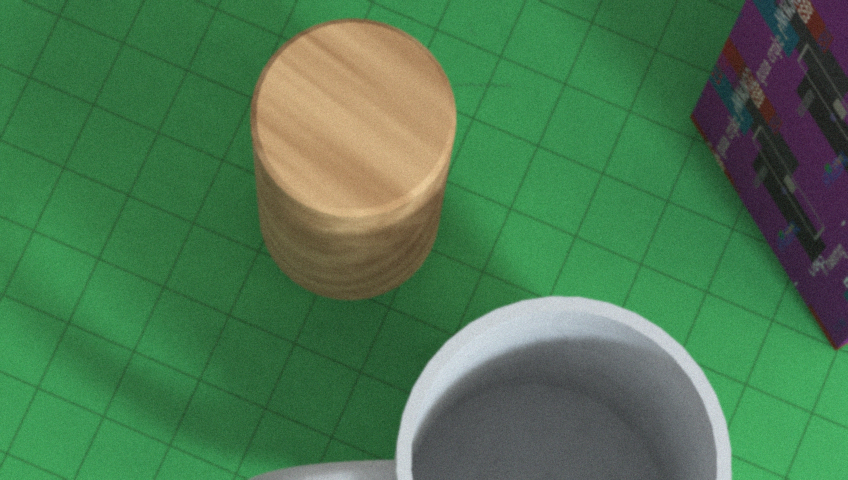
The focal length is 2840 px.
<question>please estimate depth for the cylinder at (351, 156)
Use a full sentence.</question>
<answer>The depth at the cylinder at (351, 156) is 60.3 centimeters.</answer>
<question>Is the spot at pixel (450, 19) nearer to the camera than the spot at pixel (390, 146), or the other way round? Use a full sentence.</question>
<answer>Checking the spot at pixel (390, 146) against the spot at pixel (450, 19), the one with less depth is the spot at pixel (390, 146).</answer>
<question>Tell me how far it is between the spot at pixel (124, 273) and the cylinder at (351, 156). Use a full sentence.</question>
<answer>Measured point to point, the spot at pixel (124, 273) and the cylinder at (351, 156) are 10.5 centimeters apart.</answer>
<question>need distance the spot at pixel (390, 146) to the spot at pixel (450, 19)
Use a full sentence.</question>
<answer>The distance of the spot at pixel (390, 146) from the spot at pixel (450, 19) is about 10.8 centimeters.</answer>
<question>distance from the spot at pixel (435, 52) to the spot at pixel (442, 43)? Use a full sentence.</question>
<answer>Between the spot at pixel (435, 52) and the spot at pixel (442, 43), the distance is 0.3 centimeters.</answer>
